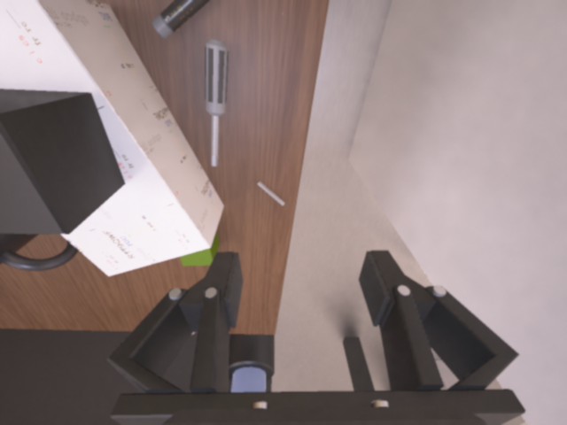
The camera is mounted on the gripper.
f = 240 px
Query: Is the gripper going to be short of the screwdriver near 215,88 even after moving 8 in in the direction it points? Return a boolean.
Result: False
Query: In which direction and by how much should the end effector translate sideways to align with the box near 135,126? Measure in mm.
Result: Left by 99 mm.
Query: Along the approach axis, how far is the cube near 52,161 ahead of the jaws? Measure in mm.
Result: ~10 mm.
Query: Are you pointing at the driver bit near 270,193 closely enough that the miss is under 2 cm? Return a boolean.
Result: False
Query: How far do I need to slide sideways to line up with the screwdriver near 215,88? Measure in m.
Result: Left by 0.058 m.
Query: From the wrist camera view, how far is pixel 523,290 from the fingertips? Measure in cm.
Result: ~41.9 cm.
